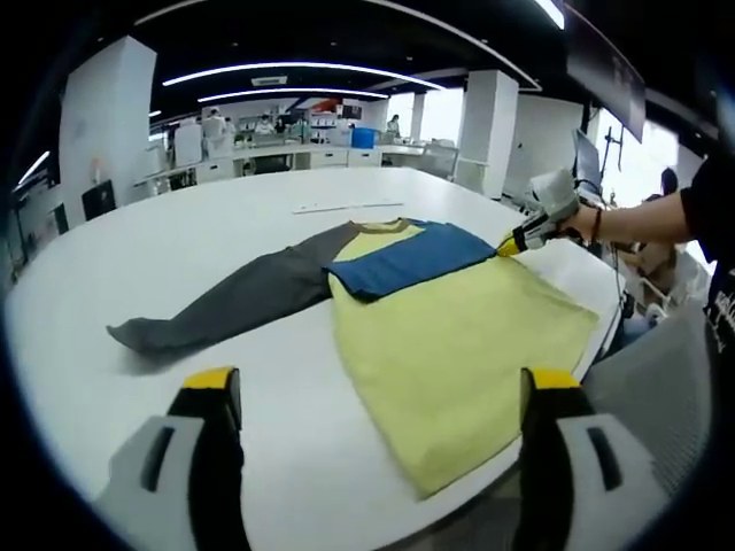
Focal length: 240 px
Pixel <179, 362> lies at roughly seventeen centimetres from the camera.
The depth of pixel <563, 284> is thirty-seven centimetres.
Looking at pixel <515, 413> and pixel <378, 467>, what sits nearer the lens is pixel <378, 467>.
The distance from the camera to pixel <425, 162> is two hundred seventy-four centimetres.
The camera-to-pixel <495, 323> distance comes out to twenty-seven centimetres.
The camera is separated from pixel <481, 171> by three hundred sixty-nine centimetres.
